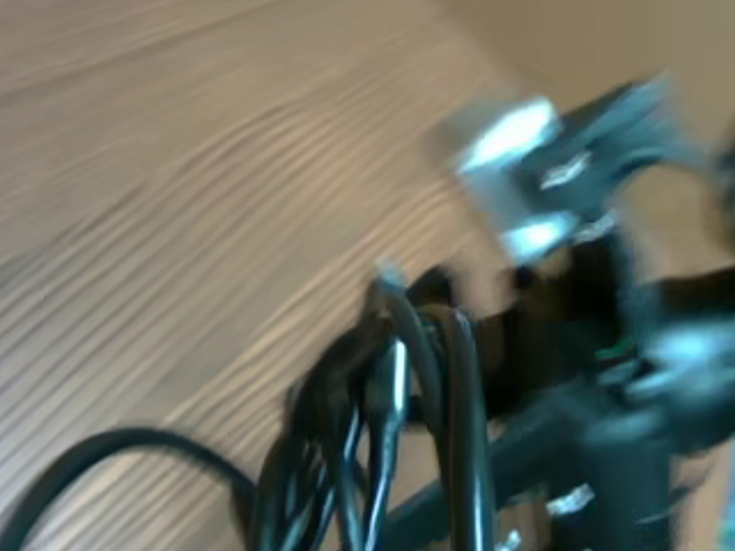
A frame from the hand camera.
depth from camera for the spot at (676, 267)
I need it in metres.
Roughly 0.88 metres.
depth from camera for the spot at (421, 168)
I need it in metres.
Roughly 0.70 metres.
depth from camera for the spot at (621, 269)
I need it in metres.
Roughly 0.20 metres.
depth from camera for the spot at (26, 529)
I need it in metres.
Roughly 0.37 metres.
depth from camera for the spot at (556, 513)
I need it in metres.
Roughly 0.18 metres.
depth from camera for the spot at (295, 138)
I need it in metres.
Roughly 0.62 metres.
